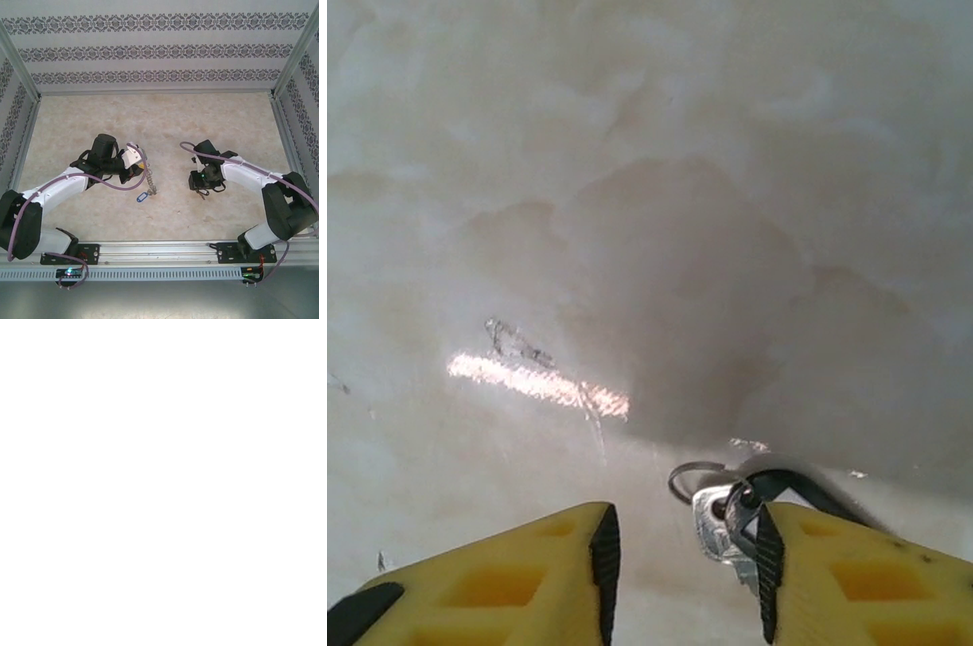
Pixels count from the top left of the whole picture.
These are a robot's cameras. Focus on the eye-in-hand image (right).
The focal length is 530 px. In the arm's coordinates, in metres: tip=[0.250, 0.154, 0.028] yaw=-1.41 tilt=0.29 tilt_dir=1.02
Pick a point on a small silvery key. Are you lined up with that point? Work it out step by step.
Small silvery key: at (719, 522)
Going straight down, the gripper lands at: (709, 468)
Error right in the image ≈ 0.002 m
Error up in the image ≈ -0.013 m
Image right, in the arm's axes = (cos(yaw), sin(yaw)) = (cos(-1.41), sin(-1.41)) = (0.160, -0.987)
Image up, in the arm's axes = (-sin(yaw), cos(yaw)) = (0.987, 0.160)
Move = error right · image right + error up · image up = 0.002 · (0.160, -0.987) + (-0.013) · (0.987, 0.160) = (-0.013, -0.004) m
Target = tip + move = (0.250, 0.154) + (-0.013, -0.004) = (0.237, 0.150) m
Distance to move = √((-0.013)² + (-0.004)²) = 0.014 m
Lined up (within 0.02 m)? 0.014 < 0.02, so yes
